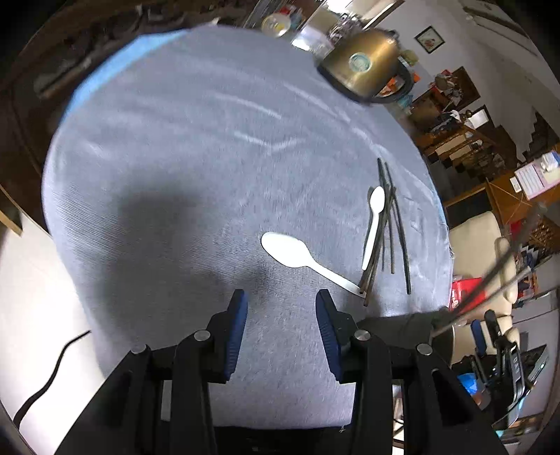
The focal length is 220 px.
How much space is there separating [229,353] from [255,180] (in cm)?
15.8

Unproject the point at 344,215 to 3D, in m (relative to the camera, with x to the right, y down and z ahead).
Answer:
(0.077, -0.030, 0.247)

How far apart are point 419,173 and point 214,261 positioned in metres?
0.582

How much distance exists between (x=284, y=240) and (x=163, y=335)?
129 mm

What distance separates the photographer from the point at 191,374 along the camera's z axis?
61 mm

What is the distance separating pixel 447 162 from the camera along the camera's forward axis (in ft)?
7.705

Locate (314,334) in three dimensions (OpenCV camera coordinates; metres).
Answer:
(0.031, 0.085, 0.179)

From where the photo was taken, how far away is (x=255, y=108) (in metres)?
0.233

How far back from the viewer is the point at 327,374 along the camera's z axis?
0.564ft

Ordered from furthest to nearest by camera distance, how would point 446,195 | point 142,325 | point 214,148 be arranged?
point 446,195 > point 214,148 > point 142,325

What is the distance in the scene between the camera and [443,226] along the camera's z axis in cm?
46.0

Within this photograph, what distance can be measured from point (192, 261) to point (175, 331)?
53mm

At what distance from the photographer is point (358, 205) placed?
0.269 m

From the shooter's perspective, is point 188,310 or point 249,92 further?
point 249,92

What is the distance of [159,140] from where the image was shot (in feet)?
0.524

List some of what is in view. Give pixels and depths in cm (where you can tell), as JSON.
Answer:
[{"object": "brass kettle", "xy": [363, 68], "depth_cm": 33.3}, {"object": "grey tablecloth", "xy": [175, 157], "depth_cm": 16.4}, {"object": "dark perforated holder", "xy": [413, 323]}]

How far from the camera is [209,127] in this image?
7.51 inches

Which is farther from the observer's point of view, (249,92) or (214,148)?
(249,92)
